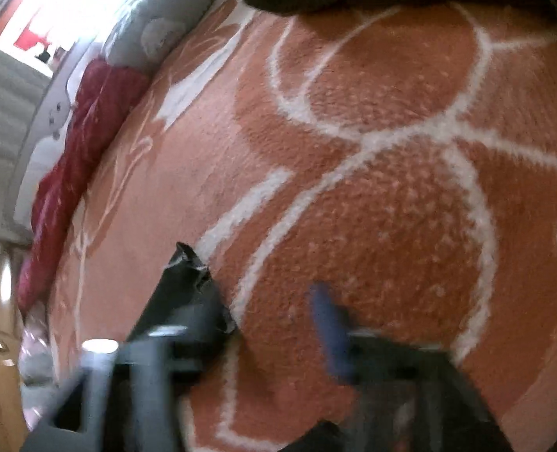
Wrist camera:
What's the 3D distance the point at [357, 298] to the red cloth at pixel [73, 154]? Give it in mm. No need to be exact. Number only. 938
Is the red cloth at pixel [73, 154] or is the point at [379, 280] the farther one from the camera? red cloth at pixel [73, 154]
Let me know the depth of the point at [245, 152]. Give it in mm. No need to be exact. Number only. 221
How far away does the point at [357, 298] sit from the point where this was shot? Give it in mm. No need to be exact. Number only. 130
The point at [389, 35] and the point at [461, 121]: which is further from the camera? point at [389, 35]
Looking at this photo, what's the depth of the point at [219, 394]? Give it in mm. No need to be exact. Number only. 158
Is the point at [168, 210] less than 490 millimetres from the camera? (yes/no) yes
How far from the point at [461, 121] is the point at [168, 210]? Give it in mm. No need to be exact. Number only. 302
